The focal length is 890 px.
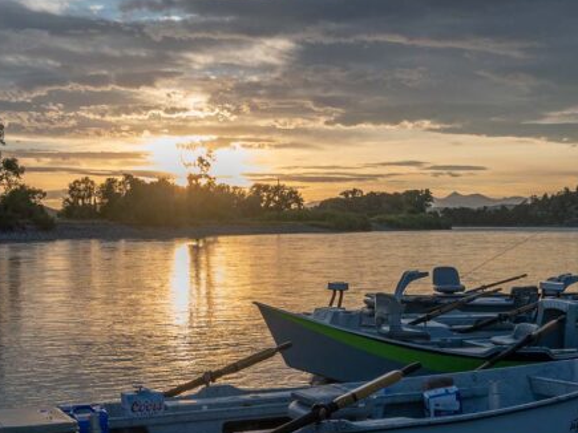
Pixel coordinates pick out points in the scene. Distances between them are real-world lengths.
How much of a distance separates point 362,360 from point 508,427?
8.05 metres

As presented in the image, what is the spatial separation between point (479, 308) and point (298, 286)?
28640 mm

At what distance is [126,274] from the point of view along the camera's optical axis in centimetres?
6794

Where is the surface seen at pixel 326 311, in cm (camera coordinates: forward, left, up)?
(2574, -103, -276)

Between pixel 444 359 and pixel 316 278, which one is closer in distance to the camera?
pixel 444 359

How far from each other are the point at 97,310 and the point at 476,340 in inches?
862

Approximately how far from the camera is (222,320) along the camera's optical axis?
38849mm

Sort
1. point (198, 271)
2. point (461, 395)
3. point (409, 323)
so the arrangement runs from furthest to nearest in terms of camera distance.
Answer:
point (198, 271) → point (409, 323) → point (461, 395)

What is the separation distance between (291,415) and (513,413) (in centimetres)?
361

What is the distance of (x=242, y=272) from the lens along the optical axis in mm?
73058

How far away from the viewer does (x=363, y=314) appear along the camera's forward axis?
26.4 meters

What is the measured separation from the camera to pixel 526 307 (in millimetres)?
27965

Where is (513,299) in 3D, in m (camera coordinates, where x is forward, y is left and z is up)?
(31.30, -7.59, -2.89)

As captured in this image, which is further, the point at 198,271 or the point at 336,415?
the point at 198,271

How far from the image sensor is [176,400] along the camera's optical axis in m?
15.1

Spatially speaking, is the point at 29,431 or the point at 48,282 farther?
the point at 48,282

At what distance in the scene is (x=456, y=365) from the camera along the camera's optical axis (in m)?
21.3

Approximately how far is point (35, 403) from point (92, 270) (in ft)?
169

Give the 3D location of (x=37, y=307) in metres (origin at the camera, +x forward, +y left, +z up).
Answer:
(42.05, 12.21, -4.44)

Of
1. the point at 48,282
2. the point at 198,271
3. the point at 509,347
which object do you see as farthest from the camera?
the point at 198,271

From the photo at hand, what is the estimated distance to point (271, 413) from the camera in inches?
603

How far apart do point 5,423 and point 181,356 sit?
51.6ft

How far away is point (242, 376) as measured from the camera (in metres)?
25.5
